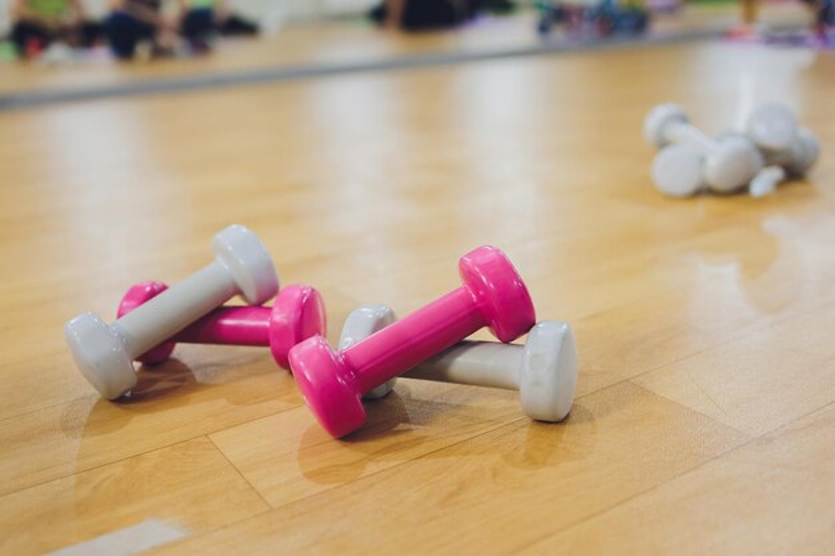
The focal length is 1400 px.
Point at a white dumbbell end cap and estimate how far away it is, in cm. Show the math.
Location: (548, 371)
Opposite edges: (544, 420), (554, 320)
Span in pixels = sqrt((554 - 544)**2 + (420 - 320)**2) = 100 px
True span ~ 6.4 cm
Distance from the camera = focal length * true span / span in pixels = 1400 * 6.4 / 100 = 89.6 cm
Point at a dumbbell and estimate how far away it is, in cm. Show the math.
Location: (412, 340)
Opposite edges: (306, 399), (522, 282)
Span in pixels = sqrt((522 - 306)**2 + (399 - 282)**2) = 246 px
True span ~ 16.0 cm
Distance from the camera = focal length * true span / span in pixels = 1400 * 16.0 / 246 = 91.1 cm
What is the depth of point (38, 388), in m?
1.01
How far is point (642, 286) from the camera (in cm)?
117.1
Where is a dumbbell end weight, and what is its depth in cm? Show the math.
Location: (327, 387)
Opposite edges: (303, 342), (351, 431)
Span in pixels = sqrt((351 - 303)**2 + (431 - 342)**2) = 101 px
True span ~ 6.4 cm
Distance from the camera = focal length * true span / span in pixels = 1400 * 6.4 / 101 = 88.7 cm
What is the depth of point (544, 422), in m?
0.92
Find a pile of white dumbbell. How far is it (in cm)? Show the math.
Location: (728, 152)
Opposite edges: (655, 155), (818, 151)
Span in pixels = sqrt((818 - 655)**2 + (155 - 151)**2) = 163 px
True span ~ 16.9 cm
Distance from the camera = focal length * true span / span in pixels = 1400 * 16.9 / 163 = 145.2 cm
